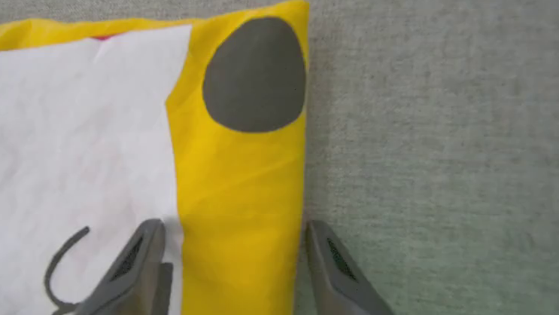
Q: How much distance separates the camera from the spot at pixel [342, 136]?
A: 111 mm
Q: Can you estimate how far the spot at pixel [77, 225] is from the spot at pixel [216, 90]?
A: 57 mm
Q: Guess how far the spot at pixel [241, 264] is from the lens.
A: 95 mm
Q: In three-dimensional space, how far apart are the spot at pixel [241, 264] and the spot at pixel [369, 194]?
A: 40 mm
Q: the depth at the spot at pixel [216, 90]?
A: 99 mm
